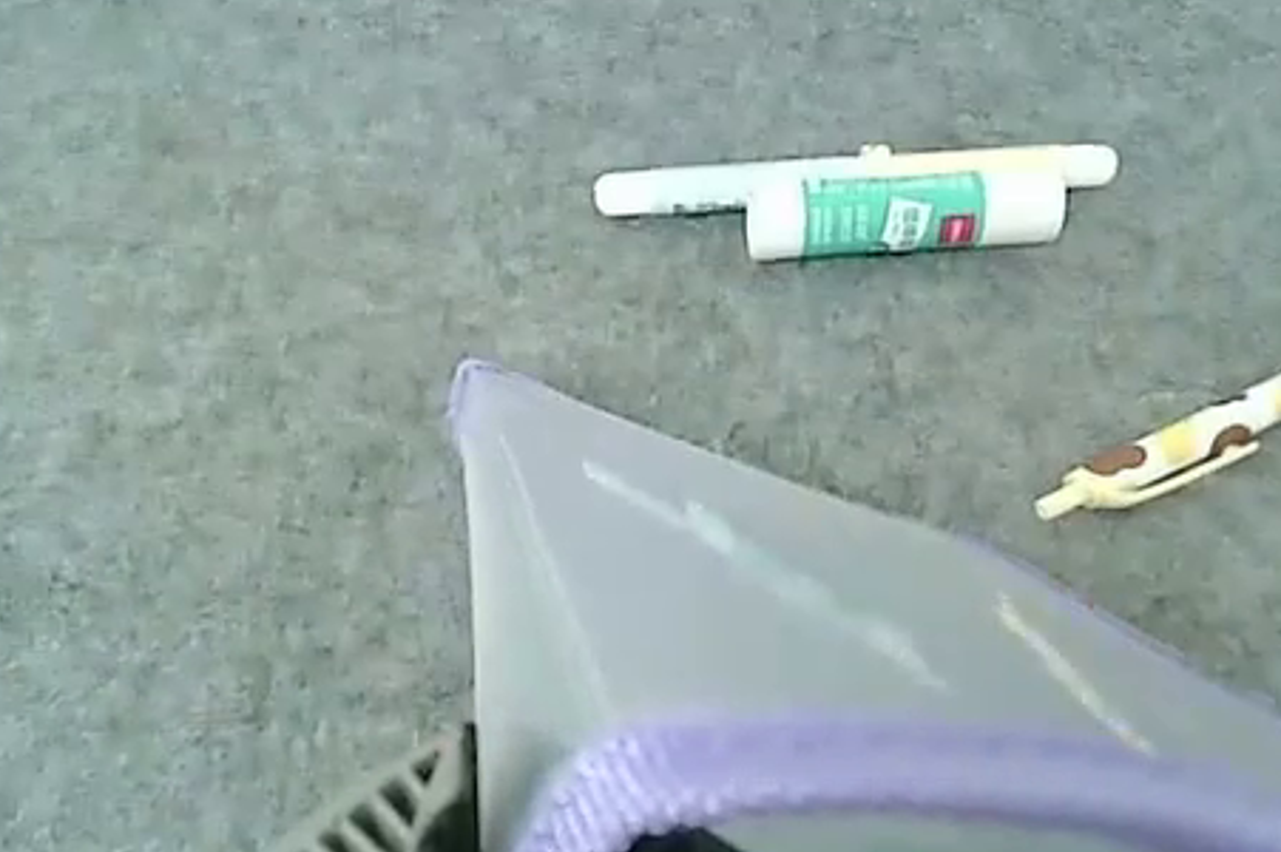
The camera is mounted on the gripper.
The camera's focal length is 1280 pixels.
The distance of the white pen @ (666,191) from the green-and-white glue stick @ (862,214) is about 5.2 cm.
Side to side, the width of the green-and-white glue stick is about 1.8 cm.
Taking its longest dimension, the green-and-white glue stick measures about 8.1 cm.
